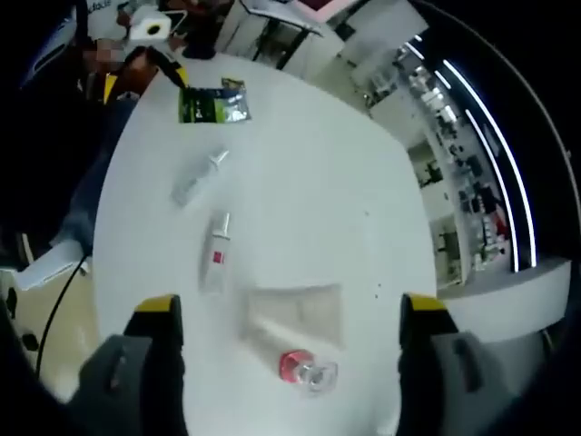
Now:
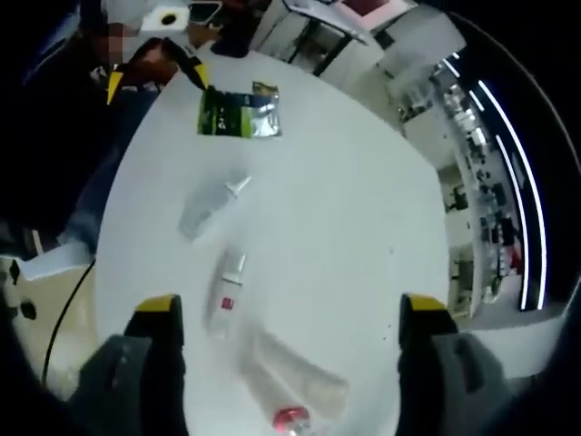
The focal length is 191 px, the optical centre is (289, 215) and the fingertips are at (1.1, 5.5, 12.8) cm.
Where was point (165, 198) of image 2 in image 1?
[156, 176]
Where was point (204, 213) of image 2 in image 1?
[192, 181]
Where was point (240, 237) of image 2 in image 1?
[223, 201]
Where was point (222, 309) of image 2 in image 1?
[214, 263]
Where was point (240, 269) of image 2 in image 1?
[226, 225]
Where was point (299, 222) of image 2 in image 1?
[274, 187]
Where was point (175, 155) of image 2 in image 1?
[162, 141]
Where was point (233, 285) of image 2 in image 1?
[222, 240]
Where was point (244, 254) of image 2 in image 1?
[229, 212]
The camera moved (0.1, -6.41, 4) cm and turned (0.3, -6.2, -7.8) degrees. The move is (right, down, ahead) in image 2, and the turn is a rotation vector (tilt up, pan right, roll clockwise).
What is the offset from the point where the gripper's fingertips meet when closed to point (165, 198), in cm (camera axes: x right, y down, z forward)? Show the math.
Same point in image 1: (156, 176)
Lens distortion: too large to triangulate
Estimated depth ≈ 23.0 cm
Right of the camera ≈ -17.6 cm
Down from the camera ≈ -2.5 cm
Offset = (right, down, depth) - fingertips = (-17.6, -2.5, 23.0) - (1.1, 5.5, 12.8) = (-18.7, -8.0, 10.2) cm
Would the fingertips close on that exact spot? no
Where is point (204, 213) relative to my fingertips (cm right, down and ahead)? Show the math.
Same point in image 1: (192, 181)
Lens distortion: too large to triangulate
Estimated depth ≈ 22.6 cm
Right of the camera ≈ -10.8 cm
Down from the camera ≈ -0.2 cm
Offset = (right, down, depth) - fingertips = (-10.8, -0.2, 22.6) - (1.1, 5.5, 12.8) = (-11.9, -5.7, 9.8) cm
Would the fingertips close on that exact spot? no
